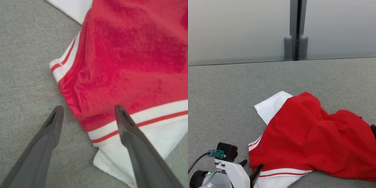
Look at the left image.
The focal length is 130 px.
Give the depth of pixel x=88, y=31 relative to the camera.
Approx. 12.3 centimetres.

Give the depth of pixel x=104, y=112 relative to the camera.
Approx. 12.0 centimetres.

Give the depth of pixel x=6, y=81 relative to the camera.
Approx. 11.3 centimetres.

